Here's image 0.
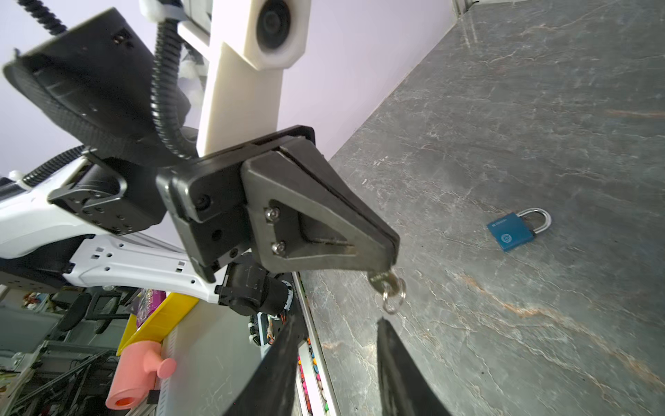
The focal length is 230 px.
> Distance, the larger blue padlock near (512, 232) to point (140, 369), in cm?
About 89.6 cm
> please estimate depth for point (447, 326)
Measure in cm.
About 29.5 cm
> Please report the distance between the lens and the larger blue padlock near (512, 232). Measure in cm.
About 28.7 cm
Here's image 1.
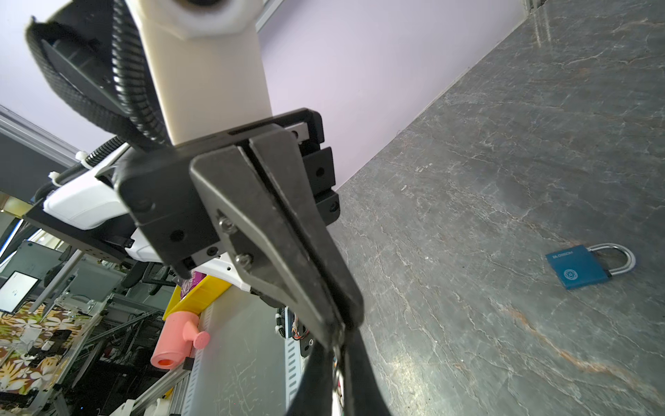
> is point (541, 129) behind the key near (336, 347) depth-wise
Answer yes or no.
Yes
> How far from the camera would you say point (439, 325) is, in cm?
About 31.4 cm
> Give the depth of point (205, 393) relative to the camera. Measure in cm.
About 56.3 cm
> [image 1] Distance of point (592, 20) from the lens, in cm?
About 40.7 cm
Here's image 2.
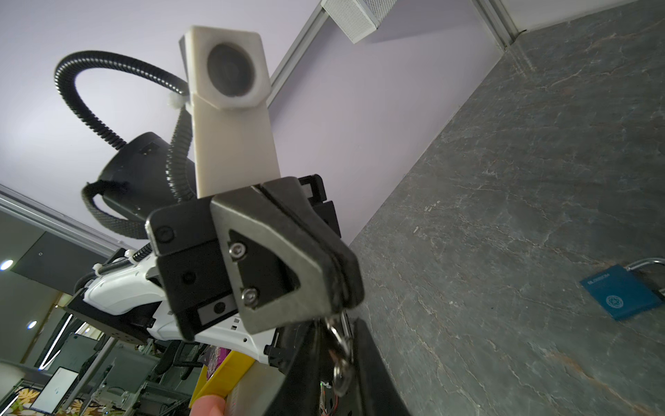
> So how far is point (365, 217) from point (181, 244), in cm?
About 61.4 cm
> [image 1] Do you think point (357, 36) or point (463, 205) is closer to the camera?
Point (463, 205)
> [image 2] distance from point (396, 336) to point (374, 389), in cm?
About 37.5 cm
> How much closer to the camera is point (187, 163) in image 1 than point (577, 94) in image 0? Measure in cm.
23.6 cm
